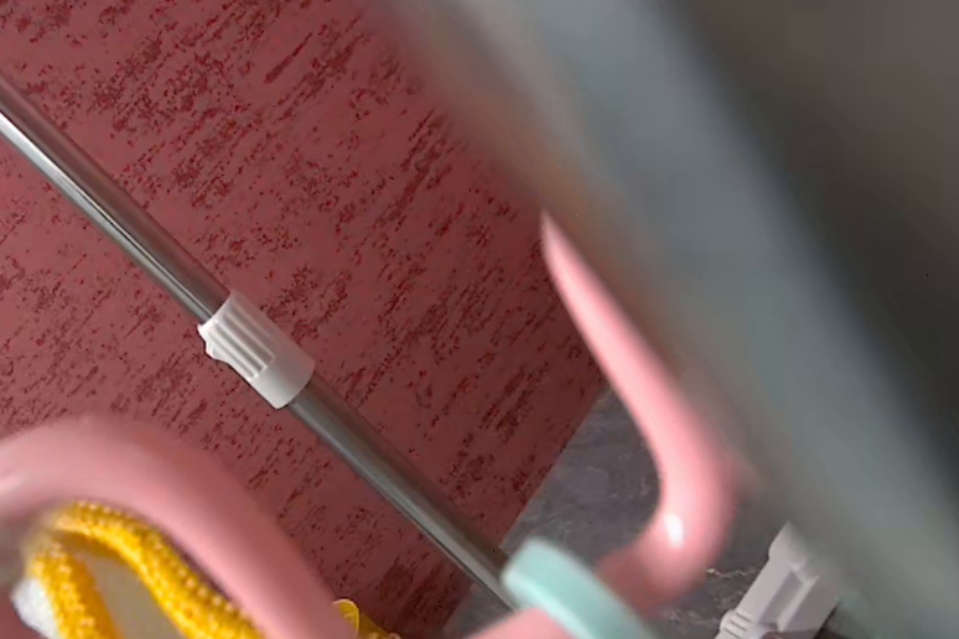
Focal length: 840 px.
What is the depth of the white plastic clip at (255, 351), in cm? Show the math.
Physical size ~ 5.1 cm
Edges: (214, 312), (298, 392)
Apparent size = sqrt((298 - 214)**2 + (392 - 312)**2) = 116 px
Distance from the camera = focal length * physical size / apparent size = 840 * 5.1 / 116 = 36.9 cm
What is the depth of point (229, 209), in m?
0.77
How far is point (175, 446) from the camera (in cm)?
6.6
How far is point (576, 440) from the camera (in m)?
0.87
